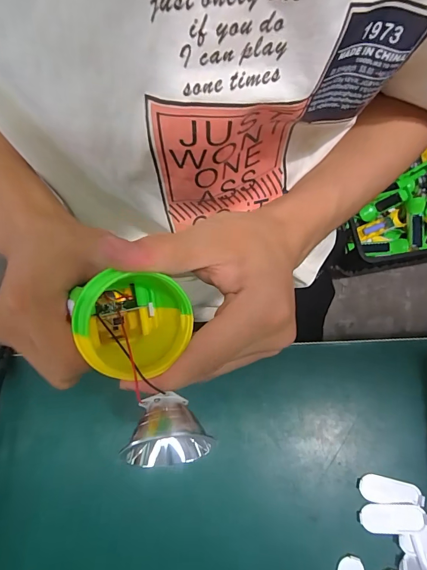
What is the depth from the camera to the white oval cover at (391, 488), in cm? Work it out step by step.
Edge pixels: (357, 485), (424, 499)
Physical size across the line of sight ≈ 5.5 cm
Size in the image = √((424 − 357)² + (499 − 485)²) = 68 px
Focal length ≈ 350 px
Depth = focal length × physical size / size in the image = 350 × 5.5 / 68 = 28.3 cm
